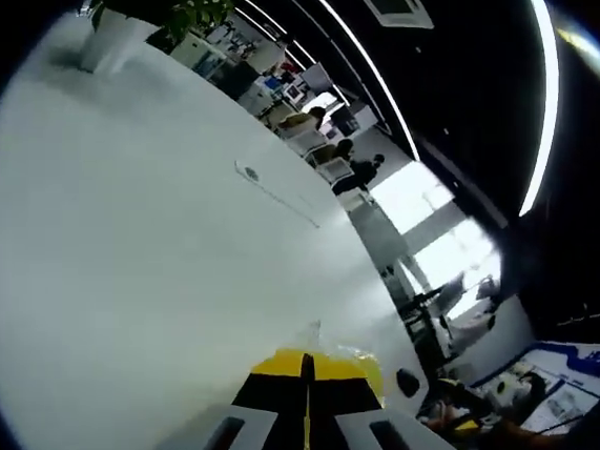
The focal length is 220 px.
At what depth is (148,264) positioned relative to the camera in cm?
16.6

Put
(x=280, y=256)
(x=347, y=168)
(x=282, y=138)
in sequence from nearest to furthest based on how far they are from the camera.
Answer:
(x=280, y=256), (x=282, y=138), (x=347, y=168)

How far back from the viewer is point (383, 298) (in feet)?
2.34

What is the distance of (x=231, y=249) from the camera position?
0.906 feet

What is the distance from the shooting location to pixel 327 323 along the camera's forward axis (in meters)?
0.34

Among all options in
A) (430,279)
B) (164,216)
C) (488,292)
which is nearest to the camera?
(164,216)

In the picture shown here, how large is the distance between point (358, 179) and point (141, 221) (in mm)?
3472

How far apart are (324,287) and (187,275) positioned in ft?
0.91

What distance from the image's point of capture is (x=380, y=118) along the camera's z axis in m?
5.43

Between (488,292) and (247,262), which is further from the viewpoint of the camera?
(488,292)

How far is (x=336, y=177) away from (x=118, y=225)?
3.11 metres

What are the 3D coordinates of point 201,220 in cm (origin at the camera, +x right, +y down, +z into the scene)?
(-12.5, -0.8, 26.2)

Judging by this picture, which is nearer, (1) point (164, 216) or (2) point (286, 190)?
(1) point (164, 216)

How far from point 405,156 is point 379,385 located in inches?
239.92

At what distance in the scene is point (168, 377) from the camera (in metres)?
0.12

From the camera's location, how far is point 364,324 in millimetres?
452

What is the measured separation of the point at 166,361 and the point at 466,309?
467.2 centimetres

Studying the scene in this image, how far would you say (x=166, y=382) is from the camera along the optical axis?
0.11 metres

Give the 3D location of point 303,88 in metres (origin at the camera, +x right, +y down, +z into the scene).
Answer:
(0.028, -2.159, 3.038)

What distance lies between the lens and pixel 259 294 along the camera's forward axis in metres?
0.26

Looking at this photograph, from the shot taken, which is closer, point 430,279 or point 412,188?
point 430,279

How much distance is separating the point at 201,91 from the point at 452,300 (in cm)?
140.5

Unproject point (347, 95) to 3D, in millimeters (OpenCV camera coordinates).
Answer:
(1458, -4240, 6200)
